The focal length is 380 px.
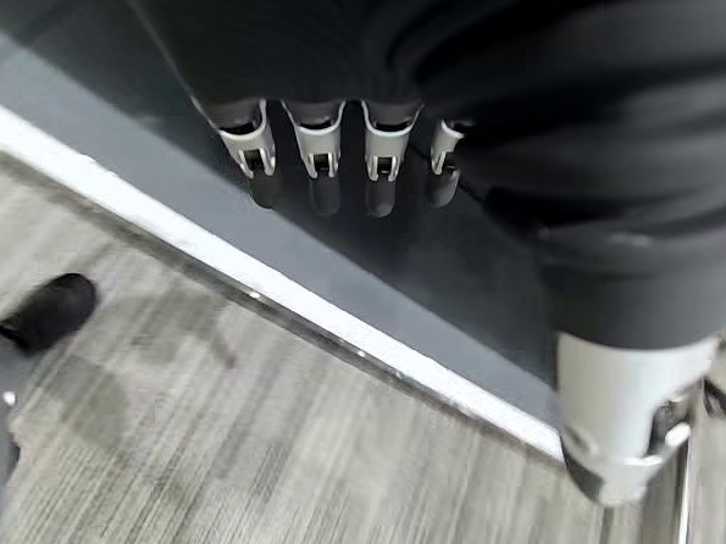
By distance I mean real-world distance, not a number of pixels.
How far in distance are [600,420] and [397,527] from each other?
75.5cm

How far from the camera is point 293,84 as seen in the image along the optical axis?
0.086m

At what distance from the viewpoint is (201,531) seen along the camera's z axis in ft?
1.749

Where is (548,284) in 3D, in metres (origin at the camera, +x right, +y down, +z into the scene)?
(0.033, 0.002, 0.067)

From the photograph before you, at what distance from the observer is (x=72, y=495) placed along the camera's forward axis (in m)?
0.471

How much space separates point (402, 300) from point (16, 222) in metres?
0.541

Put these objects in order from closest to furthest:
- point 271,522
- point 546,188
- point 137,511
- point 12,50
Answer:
point 546,188 < point 12,50 < point 137,511 < point 271,522

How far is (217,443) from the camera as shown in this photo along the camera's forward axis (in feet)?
1.882

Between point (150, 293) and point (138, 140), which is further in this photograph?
point (150, 293)

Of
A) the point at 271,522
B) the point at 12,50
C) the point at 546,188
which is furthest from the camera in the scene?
the point at 271,522

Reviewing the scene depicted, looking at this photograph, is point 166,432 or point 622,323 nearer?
point 622,323

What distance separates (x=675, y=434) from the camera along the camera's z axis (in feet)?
0.250

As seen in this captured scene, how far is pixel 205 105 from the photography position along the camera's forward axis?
0.311 ft

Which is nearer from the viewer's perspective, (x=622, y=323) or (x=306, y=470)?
(x=622, y=323)

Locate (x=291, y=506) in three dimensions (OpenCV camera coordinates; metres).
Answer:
(-0.116, 0.379, 0.605)

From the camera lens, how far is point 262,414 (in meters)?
0.619

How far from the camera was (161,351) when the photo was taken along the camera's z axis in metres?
0.567

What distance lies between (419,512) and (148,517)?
411 mm

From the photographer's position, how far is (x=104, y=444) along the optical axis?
1.649 feet

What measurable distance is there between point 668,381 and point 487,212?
44 millimetres

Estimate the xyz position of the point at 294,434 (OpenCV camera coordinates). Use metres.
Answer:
(-0.115, 0.276, 0.639)

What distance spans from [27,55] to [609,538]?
137.8 cm

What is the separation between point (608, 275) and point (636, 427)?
37 millimetres
